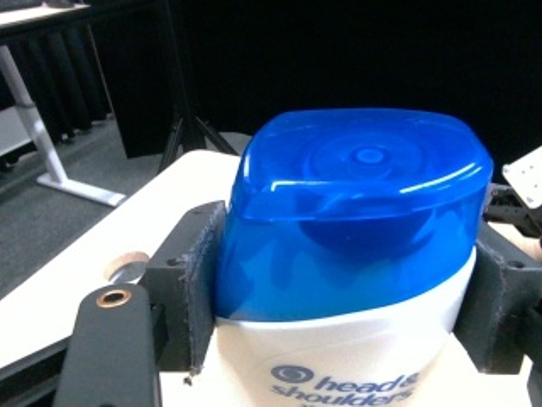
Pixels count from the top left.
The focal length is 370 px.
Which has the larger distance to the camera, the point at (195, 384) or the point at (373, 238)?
the point at (195, 384)
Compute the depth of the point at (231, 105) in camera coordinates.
1.276 meters
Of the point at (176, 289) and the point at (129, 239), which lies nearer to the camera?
the point at (176, 289)
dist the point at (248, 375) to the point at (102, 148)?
2.172 meters
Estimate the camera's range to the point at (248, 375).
0.083 meters
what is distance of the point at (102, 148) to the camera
2.033 meters
